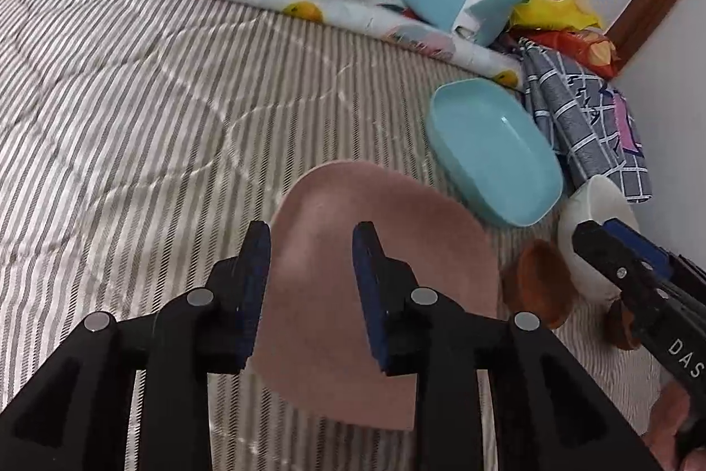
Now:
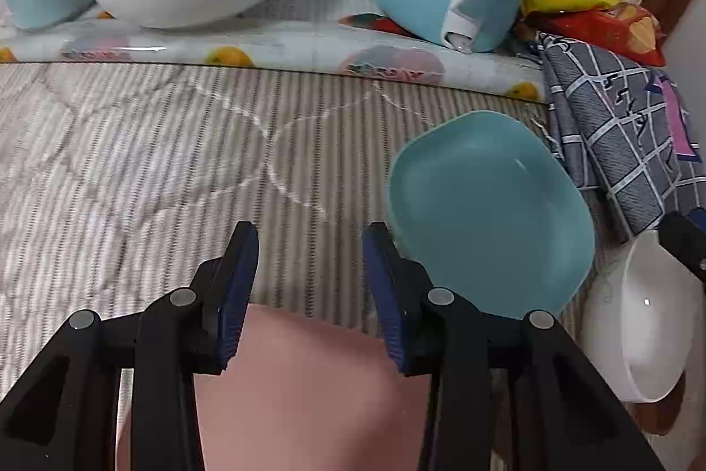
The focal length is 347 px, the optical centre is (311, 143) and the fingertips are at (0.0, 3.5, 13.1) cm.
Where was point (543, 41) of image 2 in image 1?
[524, 44]
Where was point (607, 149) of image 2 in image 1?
[569, 120]
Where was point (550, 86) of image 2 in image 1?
[527, 76]
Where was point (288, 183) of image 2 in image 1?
[355, 104]
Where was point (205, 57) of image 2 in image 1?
[286, 5]
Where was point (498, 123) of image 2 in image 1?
[495, 91]
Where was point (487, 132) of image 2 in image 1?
[486, 95]
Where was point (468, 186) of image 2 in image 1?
[474, 128]
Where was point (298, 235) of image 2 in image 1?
[364, 140]
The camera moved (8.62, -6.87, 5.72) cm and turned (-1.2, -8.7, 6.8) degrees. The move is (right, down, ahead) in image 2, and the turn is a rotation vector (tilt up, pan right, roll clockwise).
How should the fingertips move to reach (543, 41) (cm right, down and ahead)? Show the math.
Same point in image 1: (524, 44)
Lens distortion: too large to triangulate
Depth ~ 24.2 cm
Right of the camera ~ 20.1 cm
Down from the camera ~ -8.9 cm
Offset = (right, down, depth) - fingertips = (20.1, -8.9, 24.2) - (0.0, 3.5, 13.1) = (20.1, -12.4, 11.1) cm
Between the fingers? no
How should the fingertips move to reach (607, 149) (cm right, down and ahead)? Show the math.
Same point in image 1: (569, 120)
Lens distortion: too large to triangulate
Depth ~ 18.8 cm
Right of the camera ~ 22.2 cm
Down from the camera ~ 0.4 cm
Offset = (right, down, depth) - fingertips = (22.2, 0.4, 18.8) - (0.0, 3.5, 13.1) = (22.2, -3.1, 5.7) cm
Between the fingers? no
